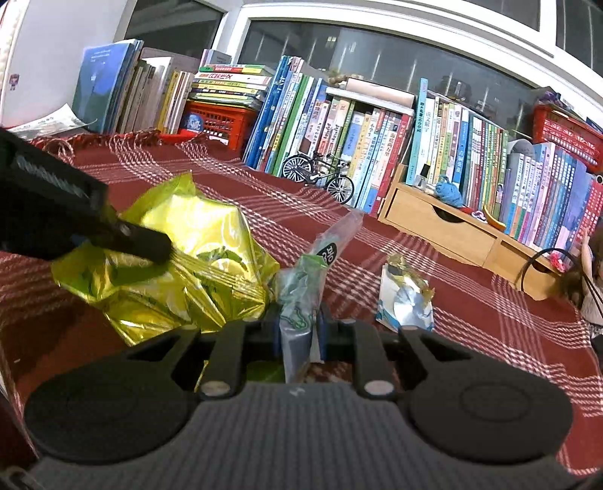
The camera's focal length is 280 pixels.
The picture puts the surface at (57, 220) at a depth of 0.088m.
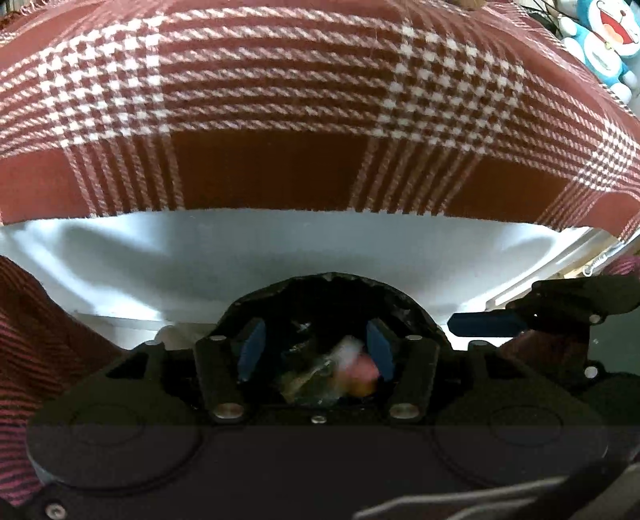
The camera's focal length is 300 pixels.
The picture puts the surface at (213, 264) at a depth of 0.401m.
